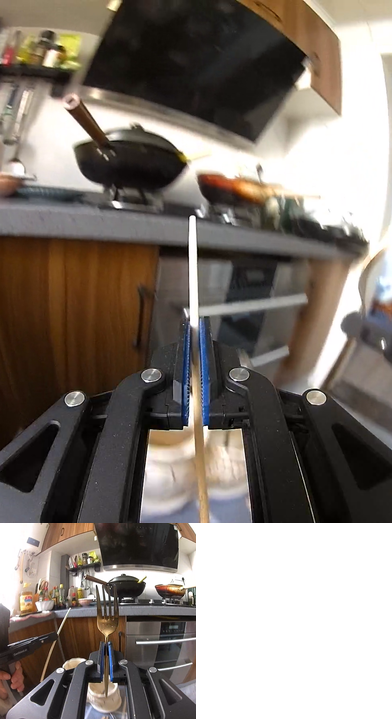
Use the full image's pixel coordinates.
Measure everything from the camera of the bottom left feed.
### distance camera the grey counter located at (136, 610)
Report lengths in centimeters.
43.0

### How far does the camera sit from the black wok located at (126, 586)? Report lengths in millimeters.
588

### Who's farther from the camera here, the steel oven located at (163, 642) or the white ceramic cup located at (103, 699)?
steel oven

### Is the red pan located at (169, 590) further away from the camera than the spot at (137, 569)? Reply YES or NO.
NO

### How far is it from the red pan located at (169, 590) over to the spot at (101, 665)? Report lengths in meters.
0.773

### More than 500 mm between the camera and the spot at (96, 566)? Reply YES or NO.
YES

